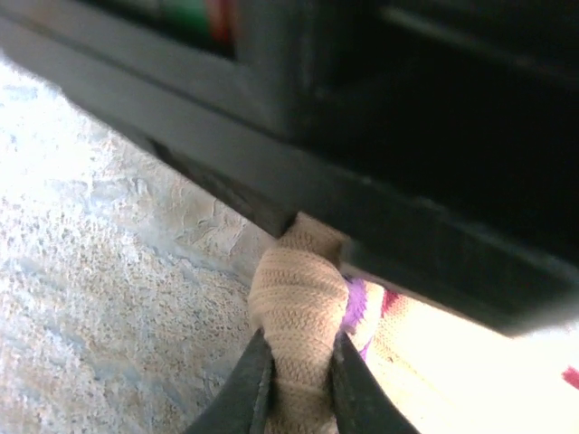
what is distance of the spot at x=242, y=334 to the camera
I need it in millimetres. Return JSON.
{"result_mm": 107}
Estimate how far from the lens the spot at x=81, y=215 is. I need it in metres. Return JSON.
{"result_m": 0.096}
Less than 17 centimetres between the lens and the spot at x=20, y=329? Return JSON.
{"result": true}
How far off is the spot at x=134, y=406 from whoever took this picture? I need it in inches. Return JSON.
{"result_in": 3.3}
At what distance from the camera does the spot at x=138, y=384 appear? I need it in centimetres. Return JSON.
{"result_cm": 8.7}
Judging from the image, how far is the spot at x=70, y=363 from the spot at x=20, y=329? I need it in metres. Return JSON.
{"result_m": 0.013}
